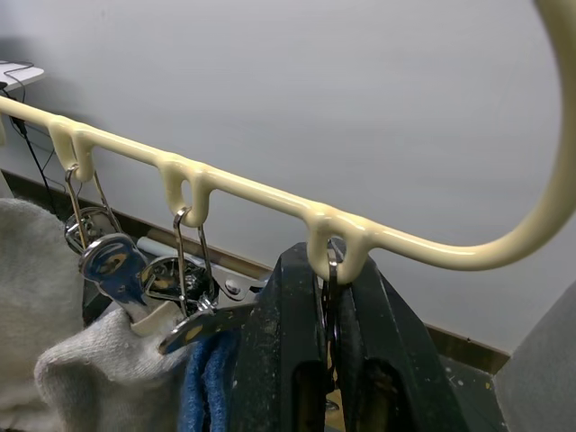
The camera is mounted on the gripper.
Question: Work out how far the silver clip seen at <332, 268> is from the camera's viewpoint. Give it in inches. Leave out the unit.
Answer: 3.0

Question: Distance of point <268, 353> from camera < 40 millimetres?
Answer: No.

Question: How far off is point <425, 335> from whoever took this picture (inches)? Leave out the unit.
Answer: 2.6

